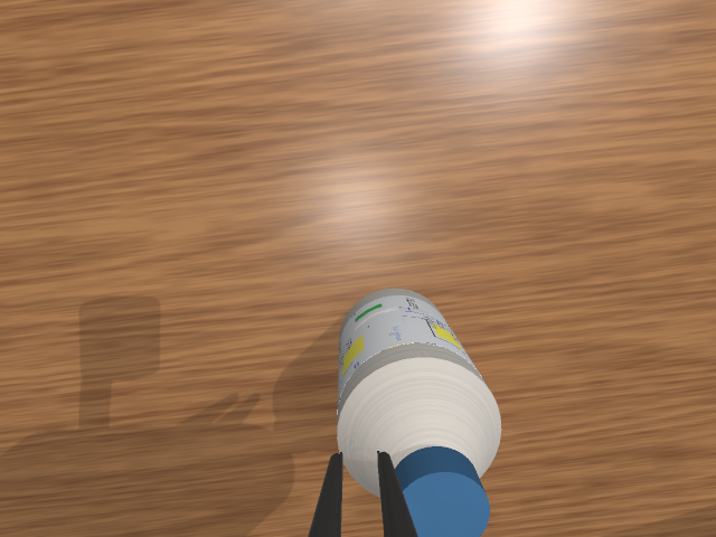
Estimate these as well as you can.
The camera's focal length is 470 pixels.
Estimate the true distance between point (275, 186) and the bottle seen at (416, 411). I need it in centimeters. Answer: ~15.1 centimeters
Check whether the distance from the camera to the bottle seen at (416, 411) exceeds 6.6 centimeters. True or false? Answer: true
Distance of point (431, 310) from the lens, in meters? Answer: ~0.249 meters
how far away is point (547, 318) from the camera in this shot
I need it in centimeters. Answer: ~28.3 centimeters
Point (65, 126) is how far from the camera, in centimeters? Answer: ~25.0 centimeters
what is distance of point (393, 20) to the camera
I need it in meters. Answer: ~0.243 meters
